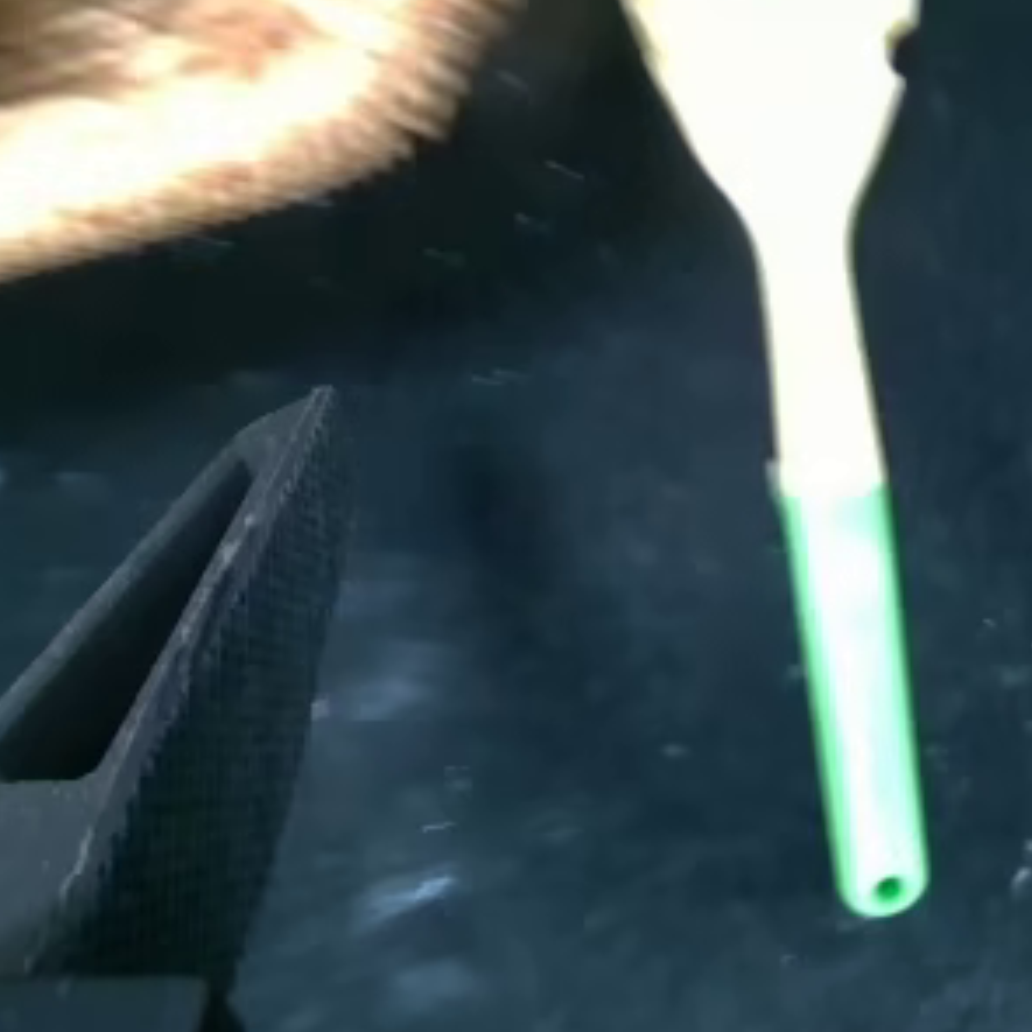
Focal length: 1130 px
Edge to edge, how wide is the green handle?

1.5 cm.

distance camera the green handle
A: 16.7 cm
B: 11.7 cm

A

